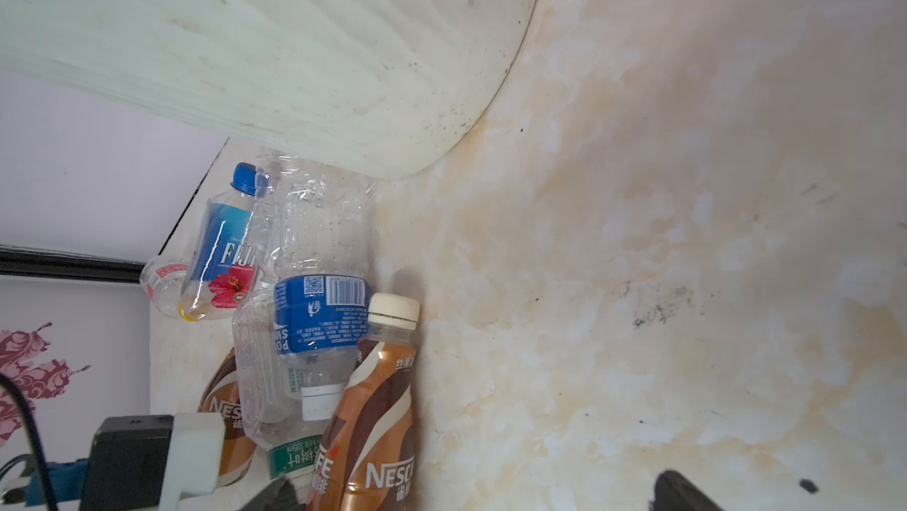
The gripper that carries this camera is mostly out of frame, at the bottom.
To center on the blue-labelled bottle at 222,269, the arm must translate left.
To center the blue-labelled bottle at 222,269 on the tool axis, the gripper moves 28.1cm left and 7.5cm down.
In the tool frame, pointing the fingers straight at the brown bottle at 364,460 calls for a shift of 6.5cm left and 8.7cm down.
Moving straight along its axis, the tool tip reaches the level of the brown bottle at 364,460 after 8.2cm.
